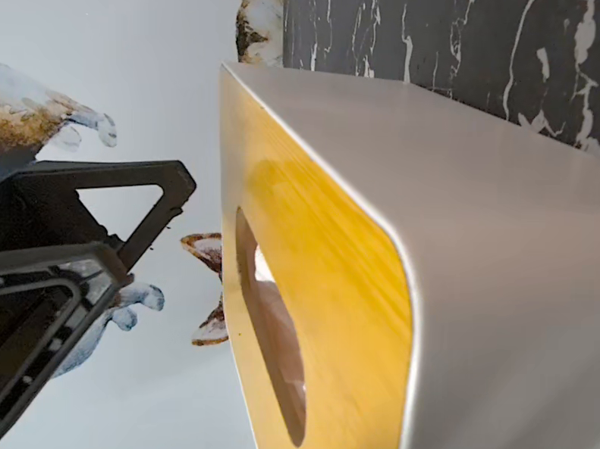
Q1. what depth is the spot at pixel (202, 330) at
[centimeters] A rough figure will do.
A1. 70 centimeters

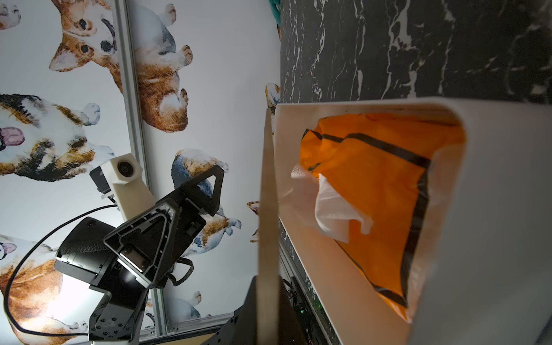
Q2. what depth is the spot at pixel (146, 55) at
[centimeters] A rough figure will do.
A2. 53 centimeters

